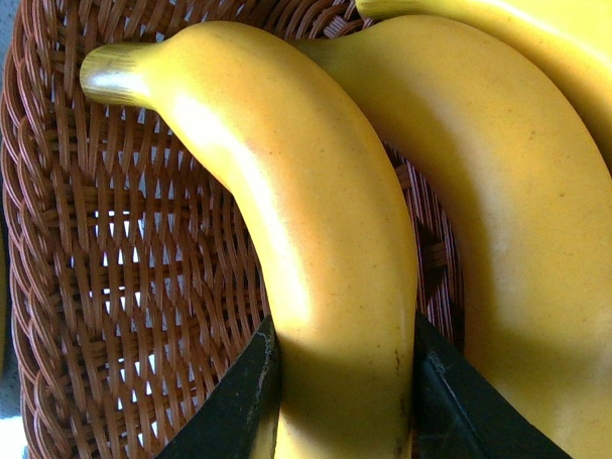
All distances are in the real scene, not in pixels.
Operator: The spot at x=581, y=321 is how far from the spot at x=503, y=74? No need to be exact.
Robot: Roughly 57 millimeters
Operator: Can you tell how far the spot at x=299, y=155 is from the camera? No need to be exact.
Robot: Roughly 80 millimeters
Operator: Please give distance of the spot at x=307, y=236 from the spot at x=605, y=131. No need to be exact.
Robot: Roughly 73 millimeters
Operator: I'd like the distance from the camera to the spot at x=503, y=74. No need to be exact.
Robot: Roughly 90 millimeters
